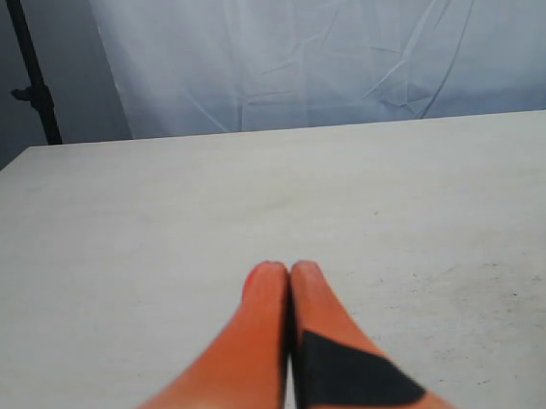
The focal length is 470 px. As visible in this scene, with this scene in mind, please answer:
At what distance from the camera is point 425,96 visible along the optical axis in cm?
68.2

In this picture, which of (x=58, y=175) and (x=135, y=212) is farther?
(x=58, y=175)

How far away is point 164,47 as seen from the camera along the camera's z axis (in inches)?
25.99

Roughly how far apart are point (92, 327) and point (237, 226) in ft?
0.512

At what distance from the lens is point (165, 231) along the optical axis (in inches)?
18.60

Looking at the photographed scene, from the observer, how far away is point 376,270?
397 millimetres

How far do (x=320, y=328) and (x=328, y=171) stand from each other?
18.28 inches

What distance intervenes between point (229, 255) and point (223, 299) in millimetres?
55

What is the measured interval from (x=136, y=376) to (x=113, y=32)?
49.3 cm

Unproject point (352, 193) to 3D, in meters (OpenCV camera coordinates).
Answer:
(0.084, -0.012, 0.498)

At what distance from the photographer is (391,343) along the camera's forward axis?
1.100 ft

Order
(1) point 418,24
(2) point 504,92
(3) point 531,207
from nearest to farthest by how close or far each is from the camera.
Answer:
(3) point 531,207, (1) point 418,24, (2) point 504,92

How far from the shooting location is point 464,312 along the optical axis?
13.87 inches

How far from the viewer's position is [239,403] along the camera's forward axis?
6.4cm

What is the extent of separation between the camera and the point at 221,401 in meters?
0.065

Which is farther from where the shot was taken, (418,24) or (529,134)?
(418,24)

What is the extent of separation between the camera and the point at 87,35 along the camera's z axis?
0.657 m

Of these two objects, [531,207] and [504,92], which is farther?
[504,92]

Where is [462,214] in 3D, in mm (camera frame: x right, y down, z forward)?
(180, 9, 450)

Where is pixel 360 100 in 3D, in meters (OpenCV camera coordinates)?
(0.129, -0.153, 0.689)

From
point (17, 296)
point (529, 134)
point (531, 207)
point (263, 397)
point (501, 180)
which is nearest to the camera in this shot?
point (263, 397)

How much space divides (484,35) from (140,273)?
538 millimetres

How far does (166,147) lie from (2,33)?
1.044ft
